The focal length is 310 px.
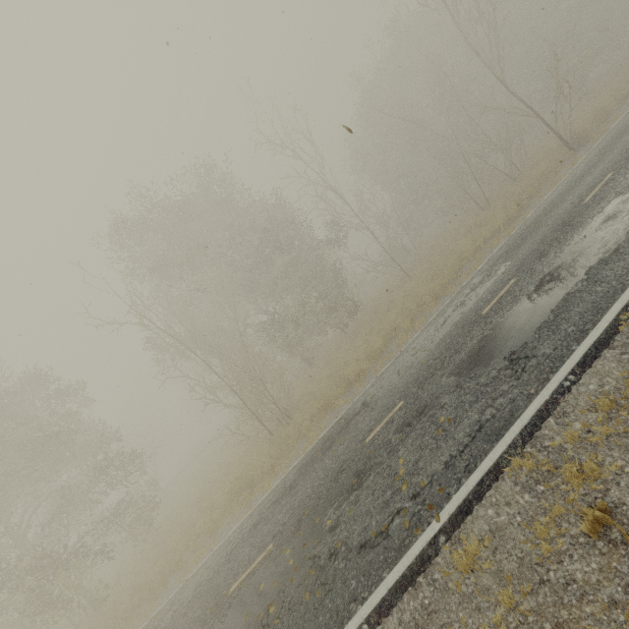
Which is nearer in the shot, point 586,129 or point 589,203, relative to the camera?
point 589,203

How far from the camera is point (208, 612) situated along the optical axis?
7.79 meters

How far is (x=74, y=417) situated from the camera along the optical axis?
16469mm

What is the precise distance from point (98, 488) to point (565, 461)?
34.7 meters

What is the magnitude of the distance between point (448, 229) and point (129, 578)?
1268 inches

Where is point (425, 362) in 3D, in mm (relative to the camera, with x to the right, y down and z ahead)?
(3389, 1461, 9641)

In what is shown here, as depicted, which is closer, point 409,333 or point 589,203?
point 589,203

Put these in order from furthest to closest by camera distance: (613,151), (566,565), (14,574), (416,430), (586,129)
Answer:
(586,129)
(14,574)
(613,151)
(416,430)
(566,565)

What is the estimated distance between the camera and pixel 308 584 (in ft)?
19.5

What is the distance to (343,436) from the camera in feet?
32.7

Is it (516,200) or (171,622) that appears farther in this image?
(516,200)

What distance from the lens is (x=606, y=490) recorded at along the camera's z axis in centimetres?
368

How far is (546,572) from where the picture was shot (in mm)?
3506

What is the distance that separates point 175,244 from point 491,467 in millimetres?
19586

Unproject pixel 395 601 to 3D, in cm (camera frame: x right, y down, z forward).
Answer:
(117, 413, 452)

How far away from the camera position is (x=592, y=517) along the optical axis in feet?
11.3

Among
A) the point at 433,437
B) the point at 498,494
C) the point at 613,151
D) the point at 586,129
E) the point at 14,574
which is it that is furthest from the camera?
the point at 586,129

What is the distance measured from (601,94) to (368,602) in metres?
32.8

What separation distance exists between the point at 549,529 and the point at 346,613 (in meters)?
3.28

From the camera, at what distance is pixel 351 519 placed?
6445mm

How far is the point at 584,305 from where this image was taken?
621cm
